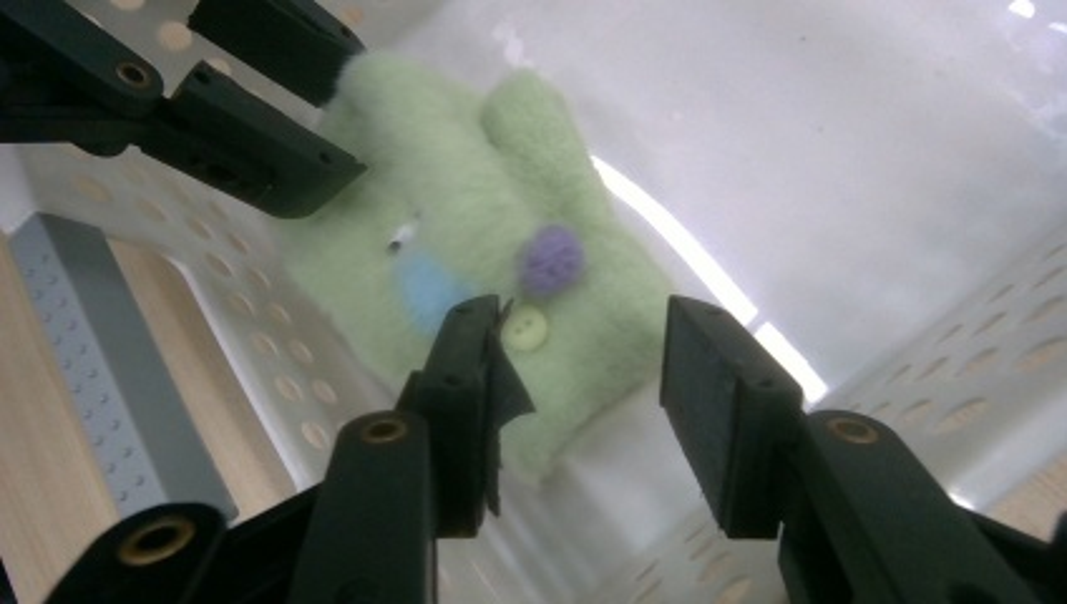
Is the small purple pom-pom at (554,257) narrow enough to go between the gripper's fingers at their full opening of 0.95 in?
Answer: Yes
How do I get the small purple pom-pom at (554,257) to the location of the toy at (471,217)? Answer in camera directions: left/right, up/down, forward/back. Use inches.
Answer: Left 0.7 in, up 0.4 in and back 0.0 in
